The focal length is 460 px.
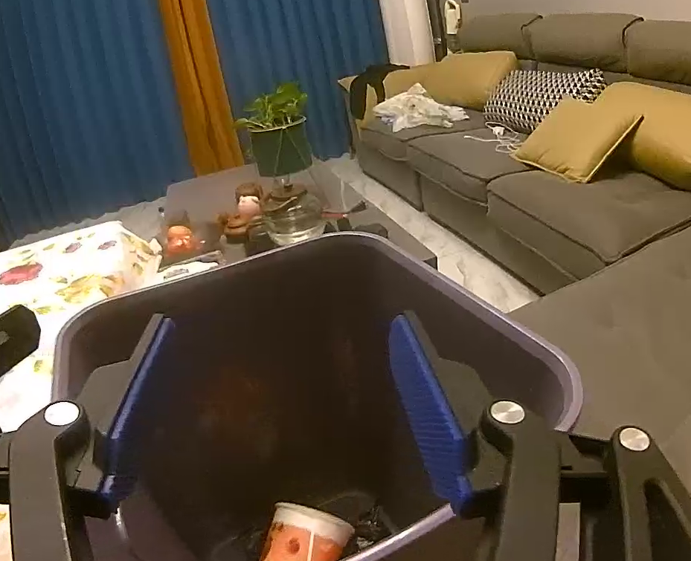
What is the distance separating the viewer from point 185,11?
257.7 cm

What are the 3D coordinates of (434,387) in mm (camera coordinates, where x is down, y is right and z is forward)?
(22, 19, 93)

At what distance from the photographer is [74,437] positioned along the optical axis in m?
0.069

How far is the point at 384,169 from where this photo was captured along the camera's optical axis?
244.1cm

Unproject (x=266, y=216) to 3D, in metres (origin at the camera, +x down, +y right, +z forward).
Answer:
(-0.143, -0.176, 1.013)

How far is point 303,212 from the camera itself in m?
1.014

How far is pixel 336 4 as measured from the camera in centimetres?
288.1

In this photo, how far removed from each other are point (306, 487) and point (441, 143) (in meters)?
1.733

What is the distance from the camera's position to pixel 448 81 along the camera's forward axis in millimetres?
2374

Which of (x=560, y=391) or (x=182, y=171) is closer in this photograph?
(x=560, y=391)

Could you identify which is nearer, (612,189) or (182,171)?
(612,189)

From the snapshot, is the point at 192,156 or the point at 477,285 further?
the point at 192,156

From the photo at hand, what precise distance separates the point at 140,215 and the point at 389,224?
217.3cm

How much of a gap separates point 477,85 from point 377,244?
222.5 centimetres

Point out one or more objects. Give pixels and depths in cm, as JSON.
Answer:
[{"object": "dark purple trash bin", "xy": [522, 344], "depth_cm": 21.6}]

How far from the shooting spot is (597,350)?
0.698 metres

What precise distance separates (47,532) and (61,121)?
337.0cm

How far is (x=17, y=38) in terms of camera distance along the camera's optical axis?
2.224 meters
